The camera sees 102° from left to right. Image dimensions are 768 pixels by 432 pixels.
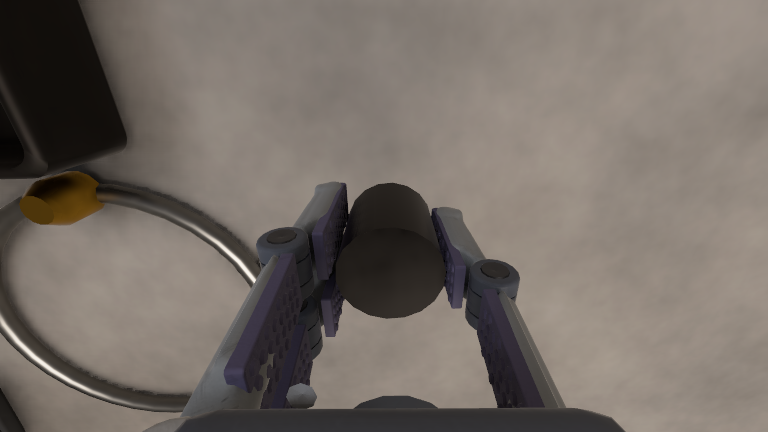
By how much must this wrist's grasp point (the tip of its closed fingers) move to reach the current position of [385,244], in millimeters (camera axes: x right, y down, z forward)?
(-2, -2, -25)

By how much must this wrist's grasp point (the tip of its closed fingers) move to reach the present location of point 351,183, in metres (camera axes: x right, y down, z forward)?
(-0.029, -0.039, 0.124)

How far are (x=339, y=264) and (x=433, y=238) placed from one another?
3.5 centimetres

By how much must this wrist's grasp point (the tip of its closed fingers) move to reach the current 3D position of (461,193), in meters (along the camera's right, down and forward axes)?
(0.062, -0.031, 0.128)

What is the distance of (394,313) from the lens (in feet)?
0.394

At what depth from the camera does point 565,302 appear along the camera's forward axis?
30.9 cm

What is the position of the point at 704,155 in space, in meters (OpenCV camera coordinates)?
(0.254, -0.048, 0.248)

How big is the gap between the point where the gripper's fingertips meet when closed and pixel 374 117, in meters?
0.134

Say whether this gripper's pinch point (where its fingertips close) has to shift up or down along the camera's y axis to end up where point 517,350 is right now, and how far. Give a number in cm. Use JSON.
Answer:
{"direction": "down", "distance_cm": 1.8}

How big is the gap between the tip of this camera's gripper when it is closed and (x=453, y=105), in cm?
14.5

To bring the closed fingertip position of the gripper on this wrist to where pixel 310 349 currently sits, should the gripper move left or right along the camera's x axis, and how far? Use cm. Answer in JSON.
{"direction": "left", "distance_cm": 2.7}

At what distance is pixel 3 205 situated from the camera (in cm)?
26.2

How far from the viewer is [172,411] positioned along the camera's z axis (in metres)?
0.352

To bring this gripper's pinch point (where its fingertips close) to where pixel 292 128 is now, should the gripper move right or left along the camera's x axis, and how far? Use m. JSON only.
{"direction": "left", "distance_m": 0.072}

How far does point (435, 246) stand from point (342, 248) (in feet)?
0.107

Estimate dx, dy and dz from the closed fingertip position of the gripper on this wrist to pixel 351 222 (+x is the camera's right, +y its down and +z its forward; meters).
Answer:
(-0.016, -0.010, -0.008)

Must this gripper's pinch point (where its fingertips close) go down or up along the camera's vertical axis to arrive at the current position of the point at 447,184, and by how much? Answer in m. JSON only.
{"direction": "up", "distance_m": 0.038}

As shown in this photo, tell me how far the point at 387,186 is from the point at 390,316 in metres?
0.056

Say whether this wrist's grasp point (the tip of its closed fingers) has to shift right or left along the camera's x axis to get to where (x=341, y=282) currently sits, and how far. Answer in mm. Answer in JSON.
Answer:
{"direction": "left", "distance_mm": 18}

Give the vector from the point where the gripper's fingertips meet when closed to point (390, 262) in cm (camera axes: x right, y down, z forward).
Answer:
(0.0, 0.4, -2.2)
